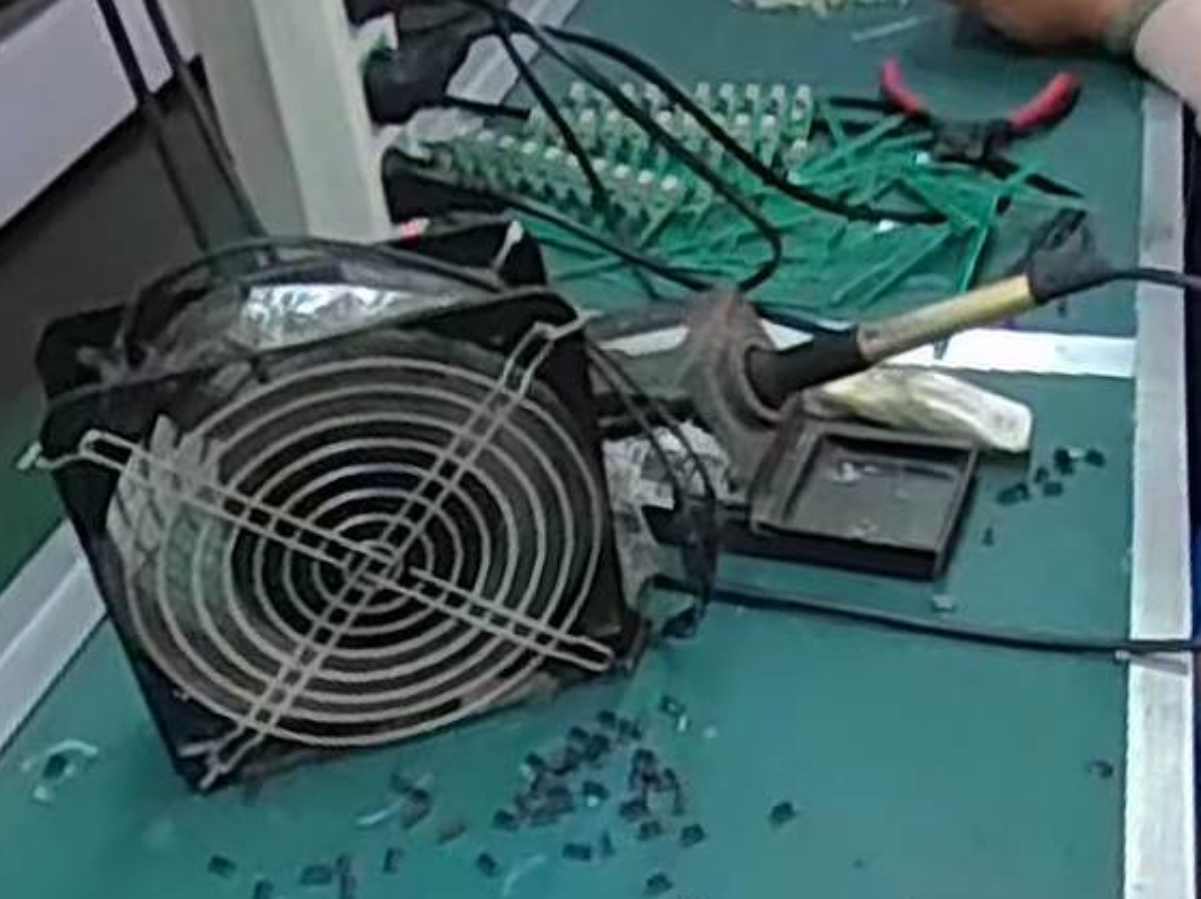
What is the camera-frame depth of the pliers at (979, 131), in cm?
89.3
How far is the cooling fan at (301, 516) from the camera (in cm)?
51.6
